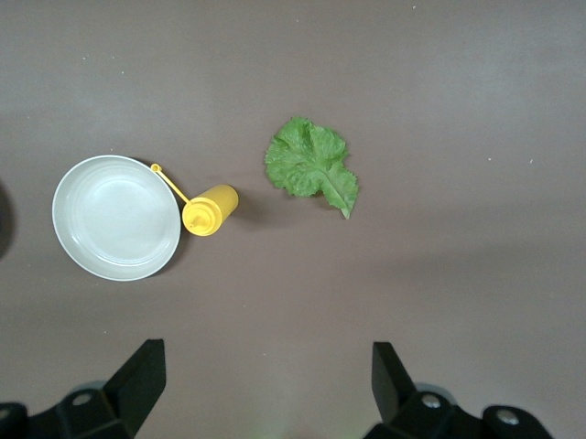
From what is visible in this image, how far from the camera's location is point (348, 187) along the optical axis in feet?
1.776

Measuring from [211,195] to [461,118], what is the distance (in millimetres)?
382

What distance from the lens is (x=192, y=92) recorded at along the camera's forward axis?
522 millimetres

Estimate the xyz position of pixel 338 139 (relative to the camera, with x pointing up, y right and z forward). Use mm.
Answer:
(119, 63, 518)

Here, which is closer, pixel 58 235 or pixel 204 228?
pixel 204 228

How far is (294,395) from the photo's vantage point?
2.046 ft

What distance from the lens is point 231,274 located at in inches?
22.81

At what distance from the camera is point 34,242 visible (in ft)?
1.876

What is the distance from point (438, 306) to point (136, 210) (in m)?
0.512

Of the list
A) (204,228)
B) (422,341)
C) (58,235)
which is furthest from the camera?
(422,341)

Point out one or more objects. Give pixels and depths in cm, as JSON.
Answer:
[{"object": "lettuce", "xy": [310, 165], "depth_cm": 53.5}]

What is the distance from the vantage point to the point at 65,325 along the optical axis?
601 millimetres

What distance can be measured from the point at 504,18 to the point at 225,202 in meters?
0.470

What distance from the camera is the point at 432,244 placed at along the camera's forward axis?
0.565m

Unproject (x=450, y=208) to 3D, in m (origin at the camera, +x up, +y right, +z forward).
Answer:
(0.020, 0.242, 0.553)

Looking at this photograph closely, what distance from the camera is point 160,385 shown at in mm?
147

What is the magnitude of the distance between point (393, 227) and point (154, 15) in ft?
1.549

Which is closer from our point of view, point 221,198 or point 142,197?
point 221,198
